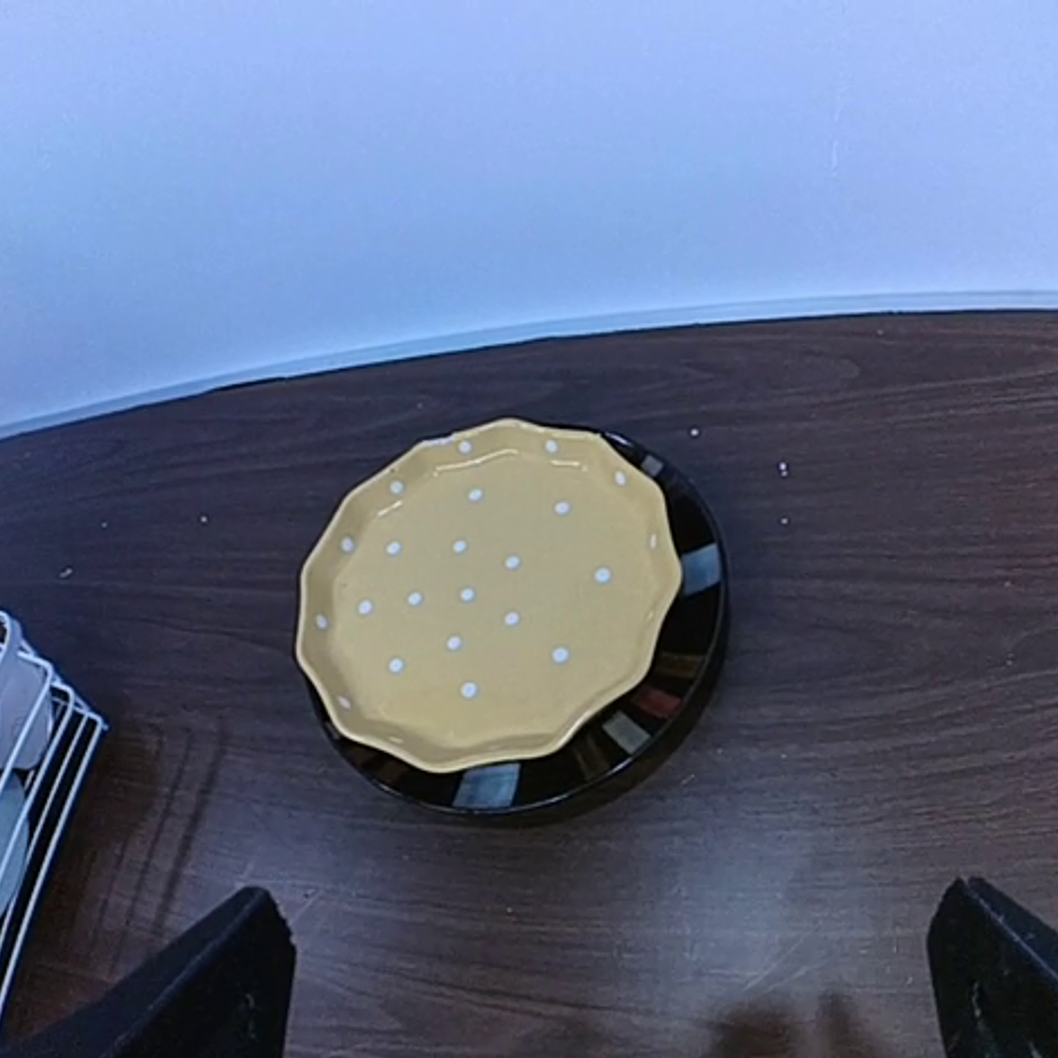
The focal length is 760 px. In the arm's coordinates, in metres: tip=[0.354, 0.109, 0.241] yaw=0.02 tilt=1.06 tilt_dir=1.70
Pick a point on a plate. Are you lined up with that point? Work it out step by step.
Plate: at (493, 582)
Where the gripper would land if lowered straight down: (722, 991)
Offset right in the image ~ -0.096 m
Offset up in the image ~ 0.195 m
Image right, in the arm's axes = (cos(yaw), sin(yaw)) = (cos(0.02), sin(0.02)) = (1.000, 0.020)
Image up, in the arm's axes = (-sin(yaw), cos(yaw)) = (-0.020, 1.000)
Move = offset right * image right + offset up * image up = -0.096 * (1.000, 0.020) + 0.195 * (-0.020, 1.000) = (-0.100, 0.193) m
New position = tip + move = (0.354, 0.109) + (-0.100, 0.193) = (0.254, 0.302) m
Length of the move = sqrt((-0.100)**2 + 0.193**2) = 0.217 m
Lined up (within 0.02 m)? 0.217 >= 0.02, so no
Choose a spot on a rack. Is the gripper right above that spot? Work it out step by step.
Rack: at (59, 785)
Where the gripper would land if lowered straight down: (722, 991)
Offset right in the image ~ -0.370 m
Offset up in the image ~ 0.085 m
Image right, in the arm's axes = (cos(yaw), sin(yaw)) = (cos(0.02), sin(0.02)) = (1.000, 0.020)
Image up, in the arm's axes = (-sin(yaw), cos(yaw)) = (-0.020, 1.000)
Move = offset right * image right + offset up * image up = -0.370 * (1.000, 0.020) + 0.085 * (-0.020, 1.000) = (-0.372, 0.078) m
New position = tip + move = (0.354, 0.109) + (-0.372, 0.078) = (-0.018, 0.187) m
Length of the move = sqrt((-0.372)**2 + 0.078**2) = 0.380 m
Lined up (within 0.02 m)? 0.380 >= 0.02, so no
